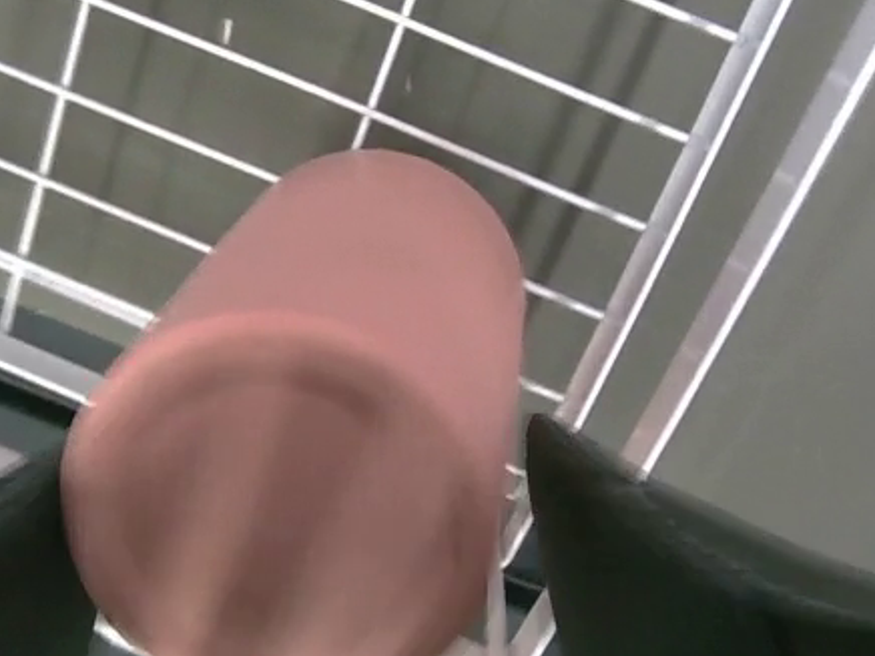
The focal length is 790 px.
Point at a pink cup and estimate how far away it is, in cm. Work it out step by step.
Position in the image: (285, 466)
Endpoints: (172, 304), (487, 574)
Span in pixels = sqrt((487 - 172)^2 + (574 - 304)^2) = 415 px
True span ≈ 5.7 cm
Depth = focal length * true span / span in pixels = 790 * 5.7 / 415 = 10.9 cm
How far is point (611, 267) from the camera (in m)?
0.26
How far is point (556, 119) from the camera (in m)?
0.25
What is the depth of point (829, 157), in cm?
24.1
